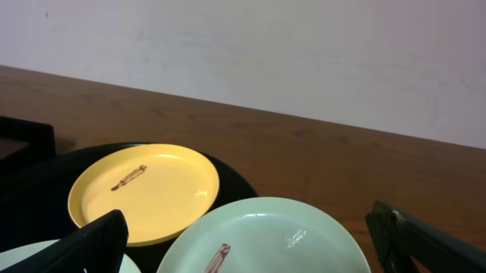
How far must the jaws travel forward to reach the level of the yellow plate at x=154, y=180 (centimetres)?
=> 21.9 cm
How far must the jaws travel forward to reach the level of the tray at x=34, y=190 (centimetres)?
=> 18.3 cm
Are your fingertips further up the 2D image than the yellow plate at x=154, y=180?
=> No
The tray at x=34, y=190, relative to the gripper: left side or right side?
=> Left
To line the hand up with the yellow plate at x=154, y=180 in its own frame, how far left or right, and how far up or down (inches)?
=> Left 4.9 in, down 5.2 in
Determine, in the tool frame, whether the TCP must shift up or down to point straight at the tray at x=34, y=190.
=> Down
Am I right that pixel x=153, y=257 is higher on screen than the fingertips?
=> No
